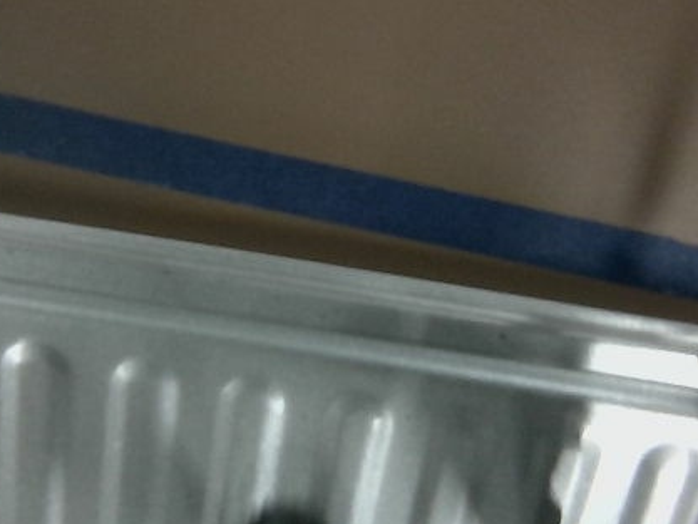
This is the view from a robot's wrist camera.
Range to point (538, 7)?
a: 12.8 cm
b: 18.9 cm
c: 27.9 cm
a
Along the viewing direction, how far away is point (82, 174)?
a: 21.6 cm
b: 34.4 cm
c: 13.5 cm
c
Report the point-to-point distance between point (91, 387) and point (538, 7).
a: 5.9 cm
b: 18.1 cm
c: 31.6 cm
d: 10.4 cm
d
